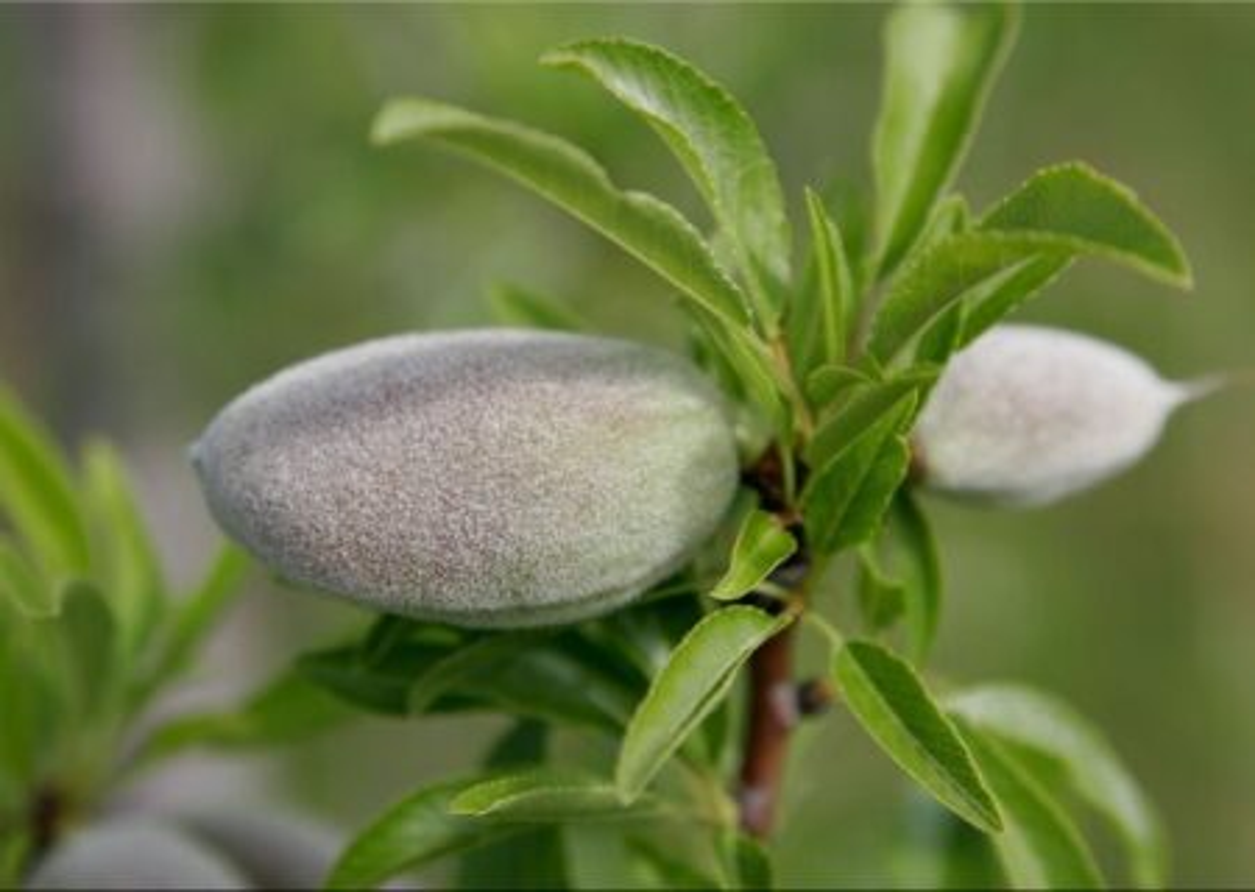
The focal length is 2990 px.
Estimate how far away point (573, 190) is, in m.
0.171
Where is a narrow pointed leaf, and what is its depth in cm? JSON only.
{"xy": [573, 193], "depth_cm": 17.1}
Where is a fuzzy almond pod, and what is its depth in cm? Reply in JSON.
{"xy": [478, 475], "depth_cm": 17.6}
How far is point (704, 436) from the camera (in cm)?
18.4
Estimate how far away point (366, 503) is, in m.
0.175
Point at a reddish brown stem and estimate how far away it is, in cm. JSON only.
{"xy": [768, 734], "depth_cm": 20.1}
